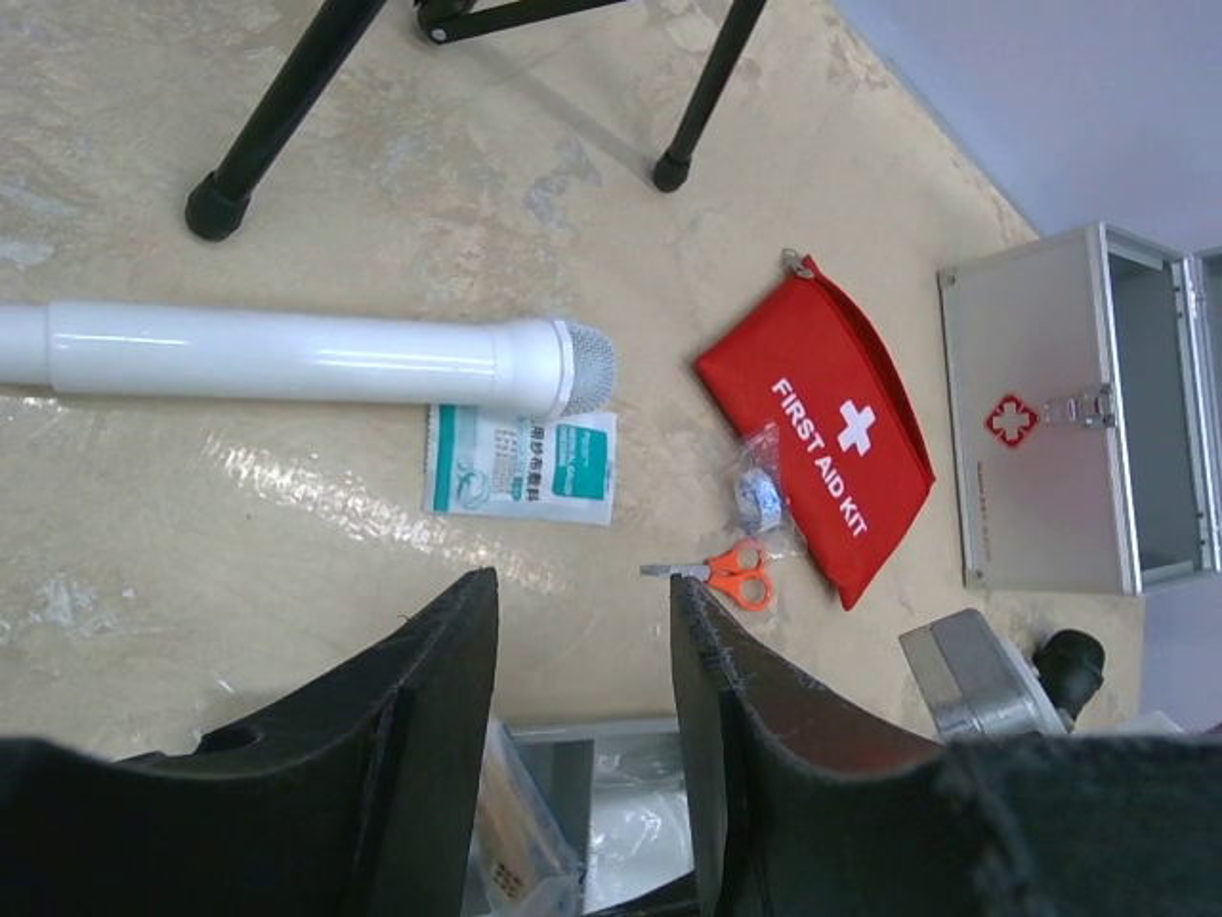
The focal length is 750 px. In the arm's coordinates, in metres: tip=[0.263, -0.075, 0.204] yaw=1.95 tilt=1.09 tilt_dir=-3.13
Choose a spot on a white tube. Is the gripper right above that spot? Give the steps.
White tube: at (111, 348)
Going straight down, the gripper lands at: (331, 573)
Offset right in the image ≈ -0.081 m
Offset up in the image ≈ 0.074 m
Image right, in the arm's axes = (cos(yaw), sin(yaw)) = (cos(1.95), sin(1.95)) = (-0.370, 0.929)
Image up, in the arm's axes = (-sin(yaw), cos(yaw)) = (-0.929, -0.370)
Move = offset right · image right + offset up · image up = -0.081 · (-0.370, 0.929) + 0.074 · (-0.929, -0.370) = (-0.039, -0.103) m
Target = tip + move = (0.263, -0.075) + (-0.039, -0.103) = (0.224, -0.178) m
Length of the move = √((-0.039)² + (-0.103)²) = 0.110 m
Lined up (within 0.02 m)? 0.110 ≥ 0.02, so no
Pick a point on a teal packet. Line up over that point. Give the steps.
Teal packet: at (489, 467)
Going straight down, the gripper lands at: (331, 573)
Offset right in the image ≈ 0.068 m
Offset up in the image ≈ 0.048 m
Image right, in the arm's axes = (cos(yaw), sin(yaw)) = (cos(1.95), sin(1.95)) = (-0.370, 0.929)
Image up, in the arm's axes = (-sin(yaw), cos(yaw)) = (-0.929, -0.370)
Move = offset right · image right + offset up · image up = 0.068 · (-0.370, 0.929) + 0.048 · (-0.929, -0.370) = (-0.070, 0.045) m
Target = tip + move = (0.263, -0.075) + (-0.070, 0.045) = (0.193, -0.030) m
Length of the move = √((-0.070)² + 0.045²) = 0.083 m
Lined up before moving (within 0.02 m)? 0.083 ≥ 0.02, so no
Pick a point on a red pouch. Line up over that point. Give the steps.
Red pouch: at (804, 363)
Going straight down, the gripper lands at: (331, 573)
Offset right in the image ≈ 0.258 m
Offset up in the image ≈ 0.122 m
Image right, in the arm's axes = (cos(yaw), sin(yaw)) = (cos(1.95), sin(1.95)) = (-0.370, 0.929)
Image up, in the arm's axes = (-sin(yaw), cos(yaw)) = (-0.929, -0.370)
Move = offset right · image right + offset up · image up = 0.258 · (-0.370, 0.929) + 0.122 · (-0.929, -0.370) = (-0.209, 0.195) m
Target = tip + move = (0.263, -0.075) + (-0.209, 0.195) = (0.054, 0.120) m
Length of the move = √((-0.209)² + 0.195²) = 0.286 m
Lined up before moving (within 0.02 m)? 0.286 ≥ 0.02, so no
